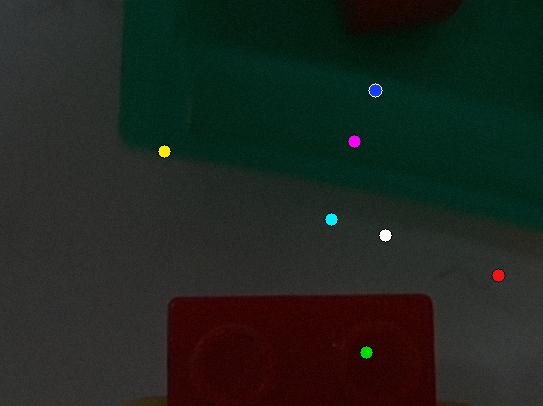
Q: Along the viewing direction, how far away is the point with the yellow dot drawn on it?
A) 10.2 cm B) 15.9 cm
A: B) 15.9 cm
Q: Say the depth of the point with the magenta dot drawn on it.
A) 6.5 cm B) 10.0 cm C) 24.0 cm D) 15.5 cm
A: D) 15.5 cm
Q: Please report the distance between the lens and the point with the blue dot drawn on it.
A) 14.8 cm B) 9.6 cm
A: A) 14.8 cm
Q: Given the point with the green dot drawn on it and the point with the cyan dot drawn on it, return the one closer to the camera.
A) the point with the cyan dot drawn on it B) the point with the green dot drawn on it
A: B) the point with the green dot drawn on it
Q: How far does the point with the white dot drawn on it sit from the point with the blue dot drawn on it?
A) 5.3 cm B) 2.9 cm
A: A) 5.3 cm
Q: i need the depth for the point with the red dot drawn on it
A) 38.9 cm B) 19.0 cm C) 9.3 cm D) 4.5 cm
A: B) 19.0 cm
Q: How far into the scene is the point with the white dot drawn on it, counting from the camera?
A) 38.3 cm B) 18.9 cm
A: B) 18.9 cm
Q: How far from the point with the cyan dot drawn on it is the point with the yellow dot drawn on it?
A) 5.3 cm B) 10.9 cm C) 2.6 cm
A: A) 5.3 cm
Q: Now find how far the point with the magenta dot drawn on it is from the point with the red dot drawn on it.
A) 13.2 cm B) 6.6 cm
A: B) 6.6 cm
